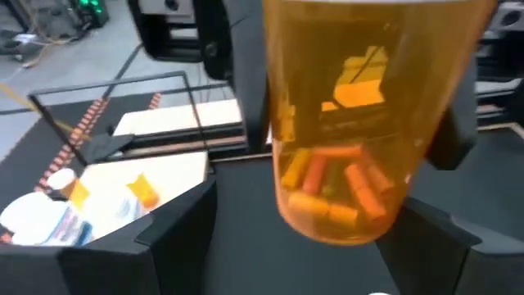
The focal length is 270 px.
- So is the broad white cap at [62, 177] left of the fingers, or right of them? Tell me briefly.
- left
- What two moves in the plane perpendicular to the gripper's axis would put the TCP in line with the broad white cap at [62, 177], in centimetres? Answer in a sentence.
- You'd move 25.7 cm to the left and 8.5 cm down.
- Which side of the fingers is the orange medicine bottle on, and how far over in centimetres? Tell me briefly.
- Something like 0.8 cm to the right.
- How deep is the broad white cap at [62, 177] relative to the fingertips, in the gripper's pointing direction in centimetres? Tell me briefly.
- 19.2 cm from the fingertips.
